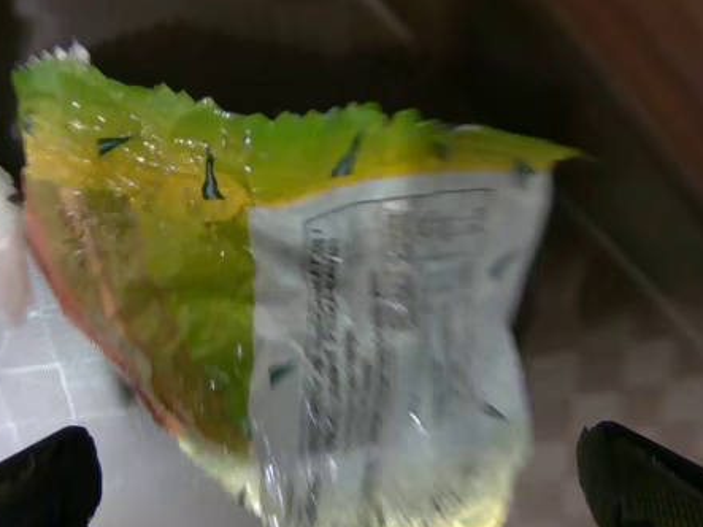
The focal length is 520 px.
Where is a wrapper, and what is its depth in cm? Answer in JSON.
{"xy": [284, 256], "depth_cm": 6.8}
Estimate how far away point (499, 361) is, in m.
0.088
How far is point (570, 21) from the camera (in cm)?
9.5
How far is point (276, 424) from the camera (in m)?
0.074
